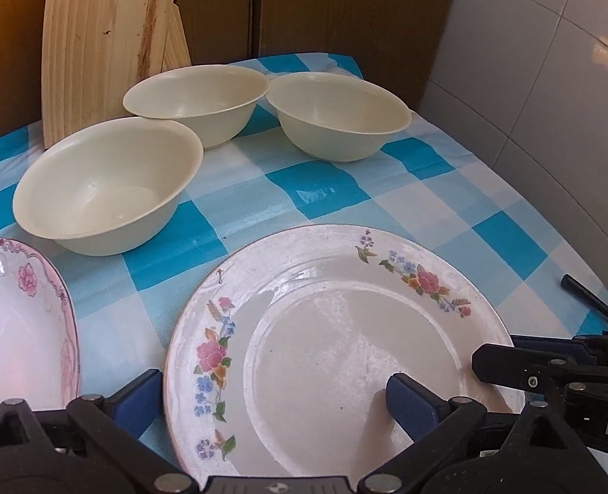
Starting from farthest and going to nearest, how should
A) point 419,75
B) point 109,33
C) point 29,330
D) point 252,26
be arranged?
point 419,75 > point 252,26 > point 109,33 > point 29,330

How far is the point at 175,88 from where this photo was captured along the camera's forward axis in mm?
280

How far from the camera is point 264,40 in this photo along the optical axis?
0.398m

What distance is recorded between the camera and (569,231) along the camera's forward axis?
0.480 metres

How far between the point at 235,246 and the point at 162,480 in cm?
15.9

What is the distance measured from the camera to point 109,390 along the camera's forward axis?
13.8 centimetres

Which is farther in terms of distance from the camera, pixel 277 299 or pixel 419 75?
pixel 419 75

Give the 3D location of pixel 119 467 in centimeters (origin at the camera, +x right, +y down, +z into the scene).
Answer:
(-3.8, 4.5, 5.7)

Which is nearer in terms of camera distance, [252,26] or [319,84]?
[319,84]

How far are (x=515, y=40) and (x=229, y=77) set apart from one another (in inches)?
18.84

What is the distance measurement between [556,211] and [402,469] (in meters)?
0.603

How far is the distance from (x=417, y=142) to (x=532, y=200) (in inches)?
13.95

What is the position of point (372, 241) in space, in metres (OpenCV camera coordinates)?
(0.038, -0.003, 0.193)

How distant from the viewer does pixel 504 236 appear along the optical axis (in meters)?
0.254

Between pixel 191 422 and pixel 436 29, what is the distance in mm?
685

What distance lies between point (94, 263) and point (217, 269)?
0.084m

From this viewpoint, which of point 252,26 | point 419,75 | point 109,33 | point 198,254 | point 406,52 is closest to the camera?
point 198,254

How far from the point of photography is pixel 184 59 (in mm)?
288

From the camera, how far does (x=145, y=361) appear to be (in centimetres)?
15.1

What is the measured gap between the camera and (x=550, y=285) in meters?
0.226

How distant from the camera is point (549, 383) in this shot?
11.4cm

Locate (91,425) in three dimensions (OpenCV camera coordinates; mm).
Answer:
(-53, 44, 70)

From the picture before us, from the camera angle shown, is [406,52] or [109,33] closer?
[109,33]
